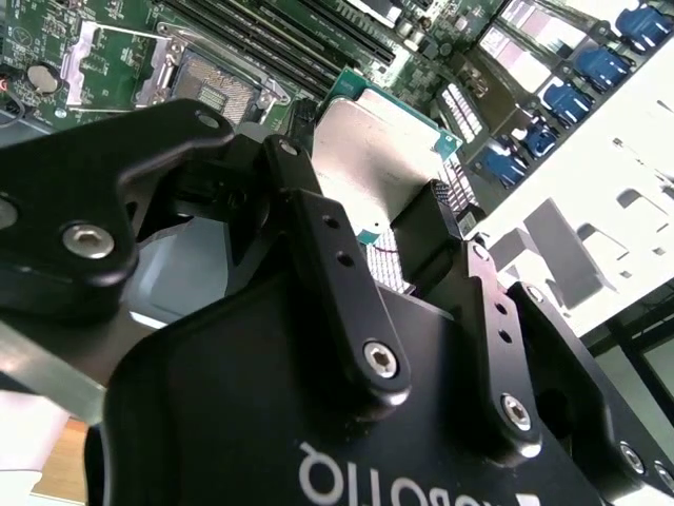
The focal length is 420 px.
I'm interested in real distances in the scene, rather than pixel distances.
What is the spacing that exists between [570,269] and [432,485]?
0.295 metres

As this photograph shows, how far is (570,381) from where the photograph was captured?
0.104 metres

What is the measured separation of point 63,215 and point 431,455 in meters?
0.071

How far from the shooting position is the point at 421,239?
0.488ft

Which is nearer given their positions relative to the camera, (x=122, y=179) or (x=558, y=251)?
(x=122, y=179)

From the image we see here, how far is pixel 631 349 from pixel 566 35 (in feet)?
4.944

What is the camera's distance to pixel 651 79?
166mm

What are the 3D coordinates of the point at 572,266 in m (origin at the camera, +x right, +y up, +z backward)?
(0.178, -0.011, -0.311)

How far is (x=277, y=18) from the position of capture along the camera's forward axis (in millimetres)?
282

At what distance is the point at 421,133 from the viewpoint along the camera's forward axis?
14.7 centimetres

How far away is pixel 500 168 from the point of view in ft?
0.748

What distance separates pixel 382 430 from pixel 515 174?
192 mm

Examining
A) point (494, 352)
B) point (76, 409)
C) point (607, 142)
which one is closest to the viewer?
point (76, 409)

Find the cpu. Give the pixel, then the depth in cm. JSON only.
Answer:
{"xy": [379, 148], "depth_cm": 14.6}

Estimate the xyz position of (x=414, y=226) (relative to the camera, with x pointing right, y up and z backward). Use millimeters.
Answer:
(30, 9, -156)

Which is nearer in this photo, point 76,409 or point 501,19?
point 76,409

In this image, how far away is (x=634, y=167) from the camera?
36.8 centimetres

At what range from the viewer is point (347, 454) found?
62 millimetres
